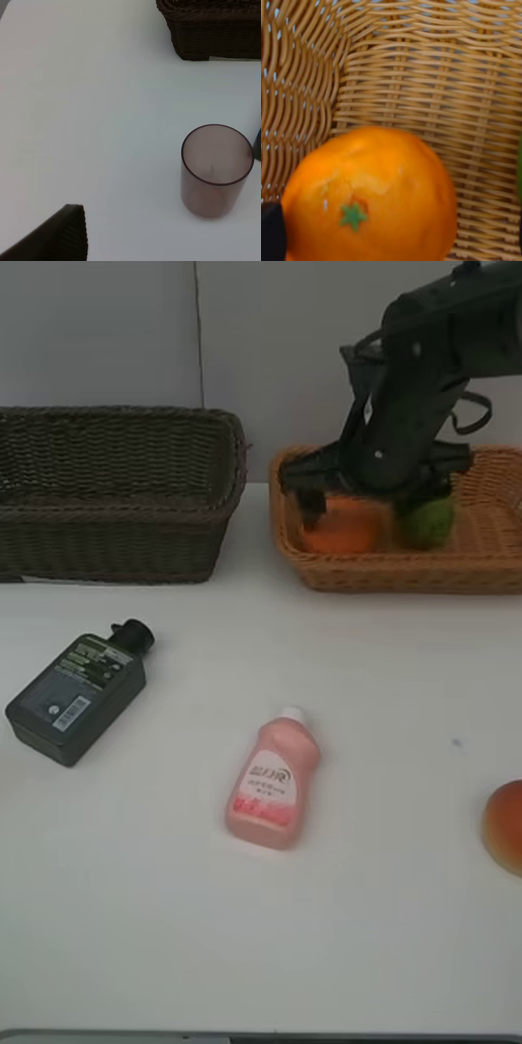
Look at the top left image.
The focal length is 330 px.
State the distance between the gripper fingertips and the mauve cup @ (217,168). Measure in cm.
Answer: Something like 24.4 cm.
